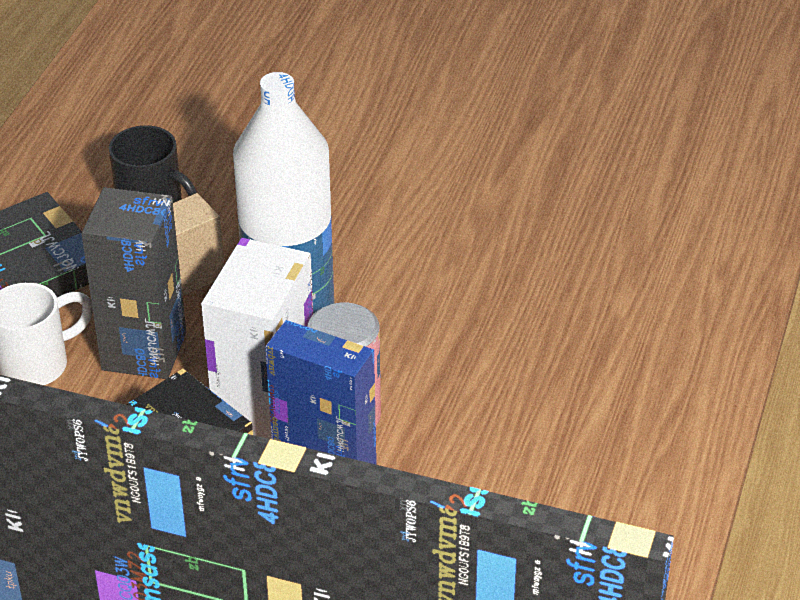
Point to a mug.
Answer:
[36, 331]

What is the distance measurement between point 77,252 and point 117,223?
0.21 meters

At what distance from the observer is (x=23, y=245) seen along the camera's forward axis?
2.09m

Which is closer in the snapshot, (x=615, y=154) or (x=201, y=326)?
(x=201, y=326)

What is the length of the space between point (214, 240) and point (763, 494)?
1309mm

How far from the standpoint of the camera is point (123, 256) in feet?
6.19

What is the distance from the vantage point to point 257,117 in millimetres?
1842

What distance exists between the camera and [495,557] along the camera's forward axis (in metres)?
1.17

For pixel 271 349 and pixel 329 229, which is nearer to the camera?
pixel 271 349

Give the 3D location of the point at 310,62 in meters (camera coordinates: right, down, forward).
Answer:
(-0.104, -0.276, 2.371)

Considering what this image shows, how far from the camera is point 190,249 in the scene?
2.04 metres

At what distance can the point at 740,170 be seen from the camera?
222.1cm

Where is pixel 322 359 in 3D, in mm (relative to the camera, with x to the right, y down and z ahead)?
(-66, 51, 1750)

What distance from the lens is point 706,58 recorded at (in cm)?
237.3

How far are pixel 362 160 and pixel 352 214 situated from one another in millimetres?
92

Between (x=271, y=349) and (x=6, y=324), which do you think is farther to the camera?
(x=6, y=324)

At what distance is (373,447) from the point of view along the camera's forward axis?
6.028 ft

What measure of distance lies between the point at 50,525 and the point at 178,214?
0.79 meters
